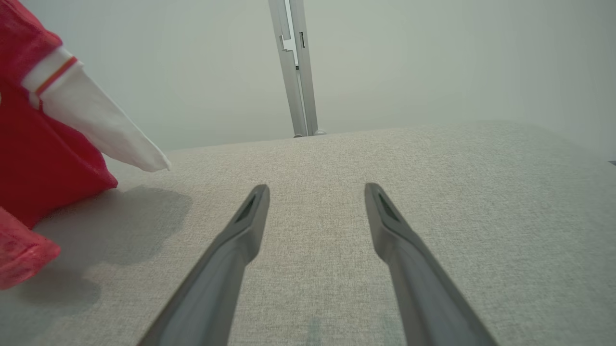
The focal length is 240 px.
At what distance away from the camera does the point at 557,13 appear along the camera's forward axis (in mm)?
492

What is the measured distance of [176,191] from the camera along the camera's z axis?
0.307 meters

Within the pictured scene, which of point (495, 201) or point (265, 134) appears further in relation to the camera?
point (265, 134)

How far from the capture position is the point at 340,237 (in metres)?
0.212

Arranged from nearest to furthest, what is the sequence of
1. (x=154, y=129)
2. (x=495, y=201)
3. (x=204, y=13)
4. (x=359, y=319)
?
(x=359, y=319), (x=495, y=201), (x=204, y=13), (x=154, y=129)

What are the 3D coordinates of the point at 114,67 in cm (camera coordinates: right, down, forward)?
(-54.1, -29.4, 64.7)

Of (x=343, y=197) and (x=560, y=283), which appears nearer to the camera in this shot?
(x=560, y=283)

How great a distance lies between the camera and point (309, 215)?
0.239 metres

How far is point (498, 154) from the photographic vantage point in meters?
0.294

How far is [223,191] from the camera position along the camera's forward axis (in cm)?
28.9

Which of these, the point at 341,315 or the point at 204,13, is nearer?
the point at 341,315

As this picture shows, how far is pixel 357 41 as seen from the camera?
574 millimetres

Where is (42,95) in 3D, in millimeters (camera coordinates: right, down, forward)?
(-196, -57, 165)

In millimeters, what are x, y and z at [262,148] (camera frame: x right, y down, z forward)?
(-74, -38, 396)

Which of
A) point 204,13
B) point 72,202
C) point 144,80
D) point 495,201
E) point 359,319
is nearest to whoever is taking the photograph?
point 359,319

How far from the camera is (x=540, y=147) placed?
0.995 feet

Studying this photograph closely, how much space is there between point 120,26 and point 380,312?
82.9 centimetres

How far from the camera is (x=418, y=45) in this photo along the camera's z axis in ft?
1.854

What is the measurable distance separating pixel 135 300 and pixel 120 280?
0.032 m

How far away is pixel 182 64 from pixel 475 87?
778mm

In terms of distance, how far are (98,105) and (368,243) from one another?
25.7 cm

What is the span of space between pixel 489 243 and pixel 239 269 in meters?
0.210
